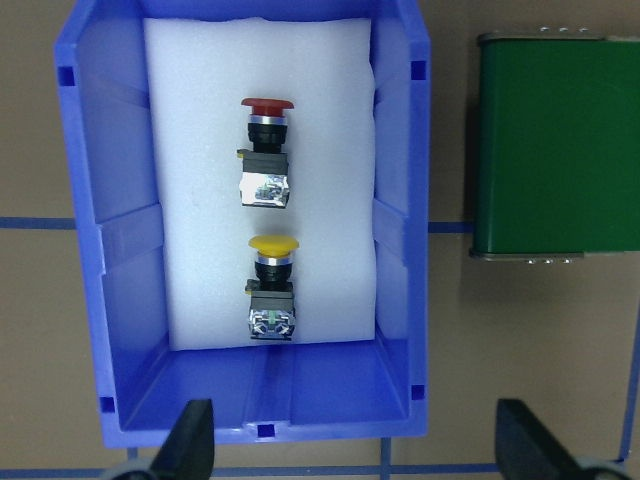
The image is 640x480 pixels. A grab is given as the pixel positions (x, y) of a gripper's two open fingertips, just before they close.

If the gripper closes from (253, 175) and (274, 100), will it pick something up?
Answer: No

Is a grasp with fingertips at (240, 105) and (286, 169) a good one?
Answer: No

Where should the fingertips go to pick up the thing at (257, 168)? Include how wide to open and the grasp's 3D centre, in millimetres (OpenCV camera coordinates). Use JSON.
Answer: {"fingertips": [[226, 151], [303, 157]], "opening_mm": 59, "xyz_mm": [-44, -67, 355]}

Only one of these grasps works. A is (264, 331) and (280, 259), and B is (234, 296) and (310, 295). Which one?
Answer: B

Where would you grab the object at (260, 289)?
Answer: [[233, 281], [308, 286]]

